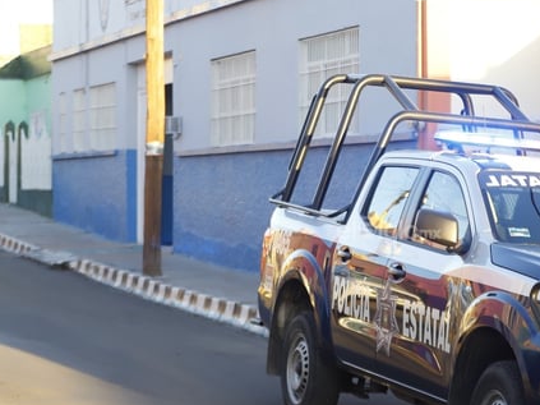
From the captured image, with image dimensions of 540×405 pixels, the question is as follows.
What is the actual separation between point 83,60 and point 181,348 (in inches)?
593

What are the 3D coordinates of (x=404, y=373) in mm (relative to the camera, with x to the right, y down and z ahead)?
(752, 960, 8081)

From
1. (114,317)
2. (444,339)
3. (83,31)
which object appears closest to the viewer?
(444,339)

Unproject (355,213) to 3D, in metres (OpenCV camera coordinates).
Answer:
(0.54, 0.07, 9.07)

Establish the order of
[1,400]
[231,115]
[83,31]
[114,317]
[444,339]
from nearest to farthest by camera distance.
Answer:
1. [444,339]
2. [1,400]
3. [114,317]
4. [231,115]
5. [83,31]

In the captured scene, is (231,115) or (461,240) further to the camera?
(231,115)

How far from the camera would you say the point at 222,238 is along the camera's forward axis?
21.0 meters

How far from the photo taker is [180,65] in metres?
22.7

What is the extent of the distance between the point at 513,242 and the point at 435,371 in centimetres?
81

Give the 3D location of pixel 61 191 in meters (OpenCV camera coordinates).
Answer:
(-4.08, -0.23, 28.47)

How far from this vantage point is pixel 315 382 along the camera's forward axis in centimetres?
912

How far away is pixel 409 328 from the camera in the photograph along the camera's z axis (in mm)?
8012

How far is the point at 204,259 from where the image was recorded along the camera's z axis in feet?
71.3

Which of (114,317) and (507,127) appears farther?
(114,317)

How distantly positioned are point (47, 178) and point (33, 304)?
14.5 metres

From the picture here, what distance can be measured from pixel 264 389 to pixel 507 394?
4.35 m

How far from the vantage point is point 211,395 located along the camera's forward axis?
10487mm

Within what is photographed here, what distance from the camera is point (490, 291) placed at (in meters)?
7.14

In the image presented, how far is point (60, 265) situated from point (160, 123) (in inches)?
139

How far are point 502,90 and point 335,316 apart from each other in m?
2.76

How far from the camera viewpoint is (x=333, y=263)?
907cm

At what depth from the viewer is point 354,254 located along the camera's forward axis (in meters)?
8.78

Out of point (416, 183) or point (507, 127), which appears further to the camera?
point (507, 127)
